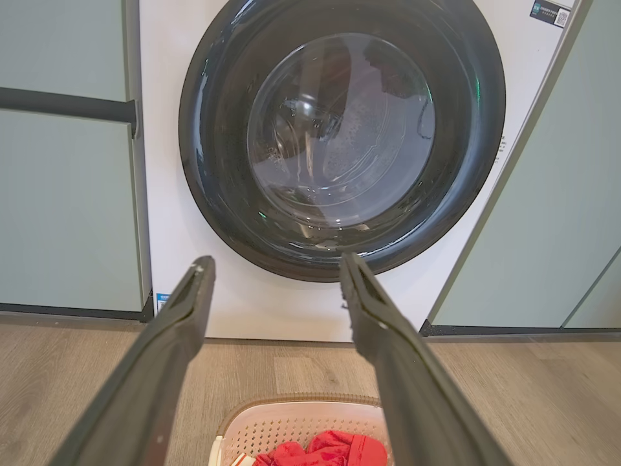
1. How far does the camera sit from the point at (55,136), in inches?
16.8 inches
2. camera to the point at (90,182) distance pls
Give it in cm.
47.3 centimeters
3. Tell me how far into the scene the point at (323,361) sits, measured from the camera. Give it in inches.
28.7 inches
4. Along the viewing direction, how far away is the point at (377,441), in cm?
50.0 centimeters
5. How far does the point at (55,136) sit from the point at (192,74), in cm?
23.6 centimeters
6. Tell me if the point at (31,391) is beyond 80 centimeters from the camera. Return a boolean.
false
